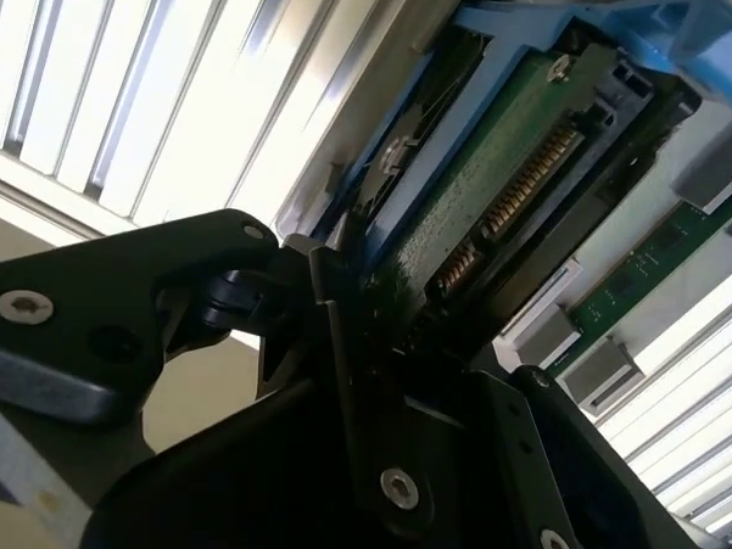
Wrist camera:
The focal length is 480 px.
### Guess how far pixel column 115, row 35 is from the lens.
About 21.0 cm.

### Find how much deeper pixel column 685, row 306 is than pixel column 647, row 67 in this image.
About 16.4 cm.

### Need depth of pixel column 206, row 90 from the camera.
About 21.9 cm.

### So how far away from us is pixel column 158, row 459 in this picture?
About 6.3 cm.

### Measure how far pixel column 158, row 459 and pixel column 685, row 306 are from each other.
About 27.0 cm.

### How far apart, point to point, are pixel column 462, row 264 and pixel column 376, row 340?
About 2.5 cm.

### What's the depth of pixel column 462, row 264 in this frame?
About 10.3 cm.

